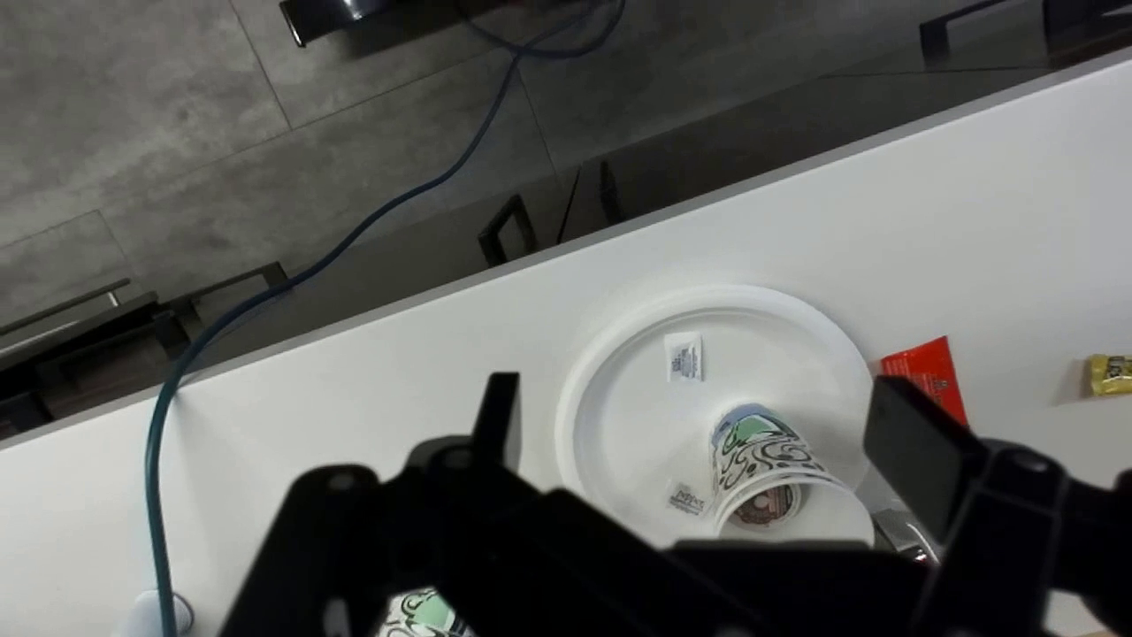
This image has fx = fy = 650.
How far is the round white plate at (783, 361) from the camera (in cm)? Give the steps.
Actual span ≈ 22.6 cm
Opposite edges: (558, 461), (861, 357)
Span in pixels = √((861 − 558)² + (461 − 357)²) = 320 px
Depth = focal length × actual span / span in pixels = 650 × 22.6 / 320 = 45.9 cm
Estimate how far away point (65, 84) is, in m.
1.300
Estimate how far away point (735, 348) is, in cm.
46.1
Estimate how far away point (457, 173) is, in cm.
132.7
